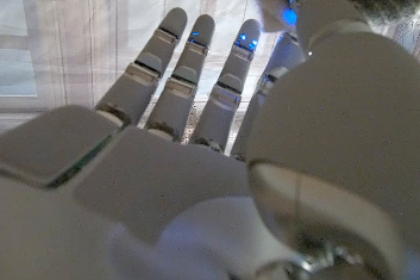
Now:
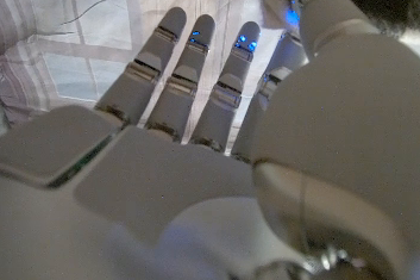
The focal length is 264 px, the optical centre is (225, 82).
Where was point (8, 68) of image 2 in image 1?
out of view
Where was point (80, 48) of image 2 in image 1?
out of view
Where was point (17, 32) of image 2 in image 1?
out of view
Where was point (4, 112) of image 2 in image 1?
out of view
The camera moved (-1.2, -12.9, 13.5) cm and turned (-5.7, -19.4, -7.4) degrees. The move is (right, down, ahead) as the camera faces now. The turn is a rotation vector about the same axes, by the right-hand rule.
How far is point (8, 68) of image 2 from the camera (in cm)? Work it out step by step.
Same point in image 1: out of view, so can't triangulate
Estimated depth: about 52.7 cm
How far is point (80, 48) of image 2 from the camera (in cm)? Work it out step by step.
Same point in image 1: out of view, so can't triangulate
Estimated depth: about 49.1 cm
